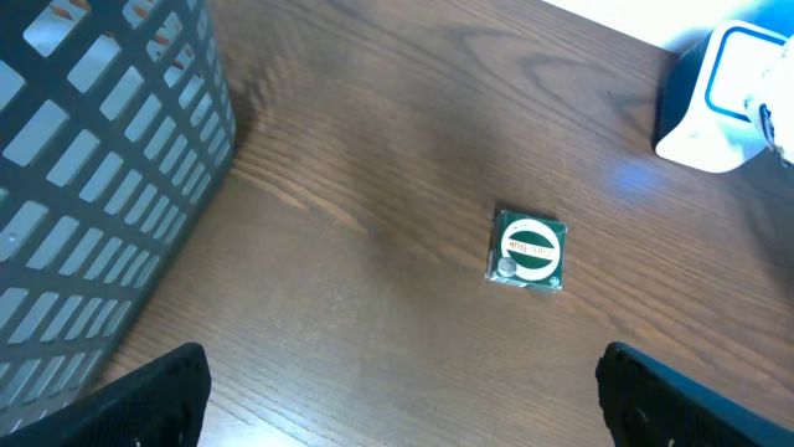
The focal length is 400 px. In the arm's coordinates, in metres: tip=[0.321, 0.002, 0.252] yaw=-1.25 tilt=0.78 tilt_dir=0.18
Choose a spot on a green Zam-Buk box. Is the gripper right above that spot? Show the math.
Green Zam-Buk box: pixel (527, 237)
Spot straight below the gripper: (353, 358)
Error right in the picture: about 0.152 m
Error up in the picture: about 0.105 m
Picture right, in the arm's axes = (cos(yaw), sin(yaw)) = (cos(-1.25), sin(-1.25)) = (0.315, -0.949)
Picture up, in the arm's axes = (-sin(yaw), cos(yaw)) = (0.949, 0.315)
Move = error right * picture right + error up * picture up = 0.152 * (0.315, -0.949) + 0.105 * (0.949, 0.315) = (0.148, -0.111) m
Goal = tip + move = (0.321, 0.002) + (0.148, -0.111) = (0.469, -0.109) m
Length of the move = sqrt(0.148^2 + (-0.111)^2) = 0.185 m
Lined up (within 0.02 m)? 0.185 >= 0.02, so no
